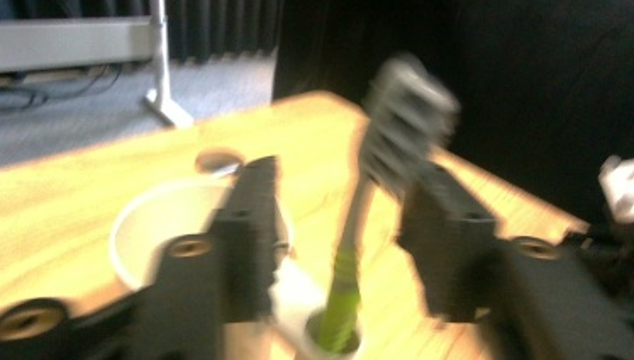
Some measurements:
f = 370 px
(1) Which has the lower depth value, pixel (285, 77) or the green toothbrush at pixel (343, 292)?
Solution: The green toothbrush at pixel (343, 292) is the nearer one.
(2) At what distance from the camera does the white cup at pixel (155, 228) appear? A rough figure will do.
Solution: Depth: 17 centimeters.
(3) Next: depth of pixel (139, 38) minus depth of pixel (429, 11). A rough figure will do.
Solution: Pixel (139, 38) sits 28 centimeters further back.
